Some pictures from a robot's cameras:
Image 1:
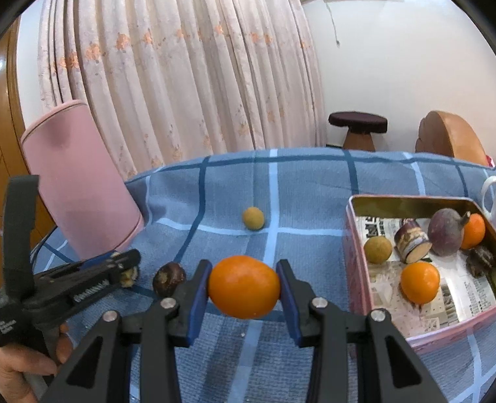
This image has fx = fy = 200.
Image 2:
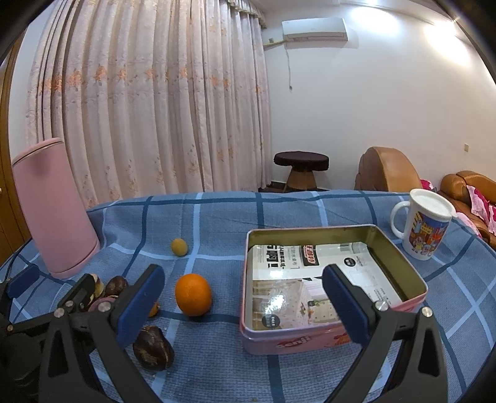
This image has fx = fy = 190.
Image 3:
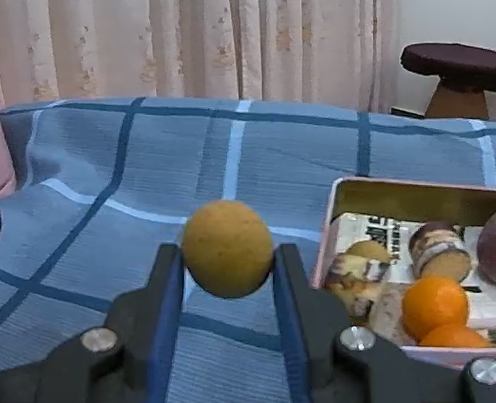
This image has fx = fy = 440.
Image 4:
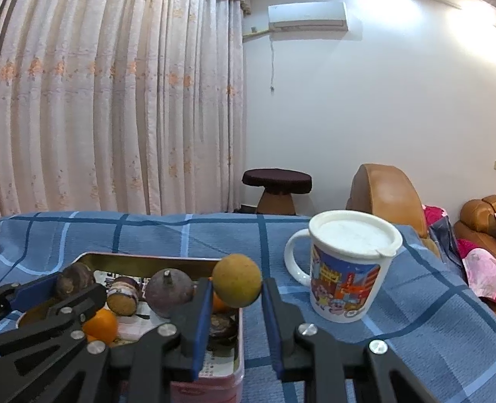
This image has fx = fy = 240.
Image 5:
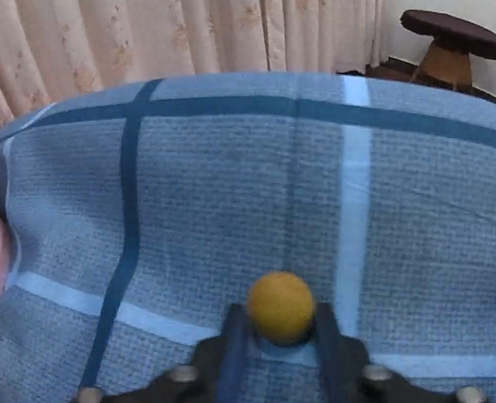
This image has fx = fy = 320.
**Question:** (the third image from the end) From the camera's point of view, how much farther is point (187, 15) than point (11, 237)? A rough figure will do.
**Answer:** Along the optical axis, point (187, 15) is offset behind point (11, 237) by 41 inches.

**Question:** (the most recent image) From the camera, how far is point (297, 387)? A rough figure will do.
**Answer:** Point (297, 387) has a depth from the camera of 4 inches.

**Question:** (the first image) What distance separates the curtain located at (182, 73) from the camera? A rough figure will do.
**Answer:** The curtain located at (182, 73) is at a depth of 36 inches.

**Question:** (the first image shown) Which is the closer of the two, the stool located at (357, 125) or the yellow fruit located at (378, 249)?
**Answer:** The stool located at (357, 125) and the yellow fruit located at (378, 249) differ in depth, and the closer of them is the yellow fruit.

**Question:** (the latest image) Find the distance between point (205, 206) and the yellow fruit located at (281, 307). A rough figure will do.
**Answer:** The vector from point (205, 206) to the yellow fruit located at (281, 307) has a length of 2 inches.

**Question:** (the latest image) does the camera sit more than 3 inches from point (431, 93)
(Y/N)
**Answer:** Y

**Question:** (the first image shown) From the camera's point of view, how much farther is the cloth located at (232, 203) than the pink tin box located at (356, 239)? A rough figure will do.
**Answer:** Seen from the camera, the cloth located at (232, 203) lies further off than the pink tin box located at (356, 239) by about 5 inches.

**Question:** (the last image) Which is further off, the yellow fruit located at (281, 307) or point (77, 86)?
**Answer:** In terms of distance to the camera, between the yellow fruit located at (281, 307) and point (77, 86) the larger belongs to point (77, 86).

